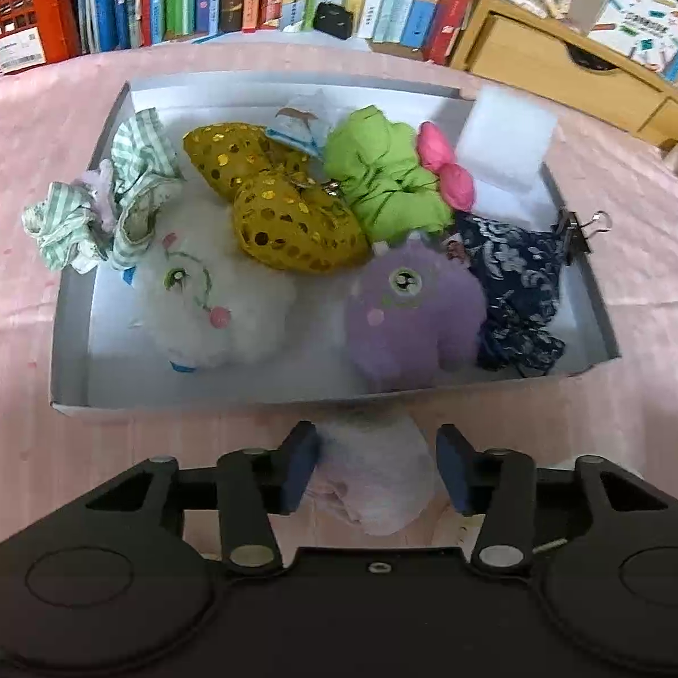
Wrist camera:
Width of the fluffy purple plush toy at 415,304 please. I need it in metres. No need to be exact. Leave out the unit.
0.07
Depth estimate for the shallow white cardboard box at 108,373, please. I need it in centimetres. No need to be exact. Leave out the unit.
18
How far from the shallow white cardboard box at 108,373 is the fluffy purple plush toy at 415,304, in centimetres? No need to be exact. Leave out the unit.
15
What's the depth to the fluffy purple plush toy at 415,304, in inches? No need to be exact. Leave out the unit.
8
